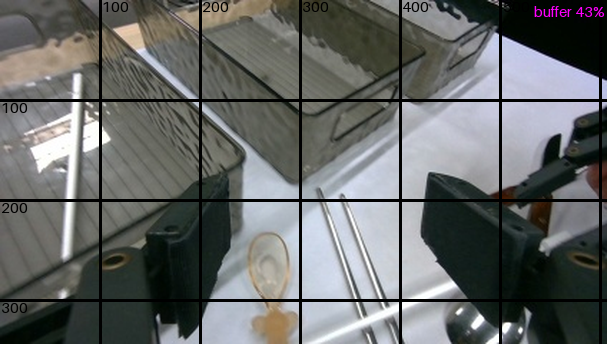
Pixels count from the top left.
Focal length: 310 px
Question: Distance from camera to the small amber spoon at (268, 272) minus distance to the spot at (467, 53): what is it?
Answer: -155 mm.

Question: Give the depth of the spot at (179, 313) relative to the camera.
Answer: 70 mm.

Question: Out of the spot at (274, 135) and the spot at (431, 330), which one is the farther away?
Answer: The spot at (274, 135).

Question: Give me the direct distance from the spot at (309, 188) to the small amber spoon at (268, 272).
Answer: 79 mm.

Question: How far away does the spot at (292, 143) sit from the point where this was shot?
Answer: 224 mm.

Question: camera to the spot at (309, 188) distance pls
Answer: 259 mm.

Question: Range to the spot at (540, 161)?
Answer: 315 mm.

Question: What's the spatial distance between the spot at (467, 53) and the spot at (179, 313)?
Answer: 407 mm.

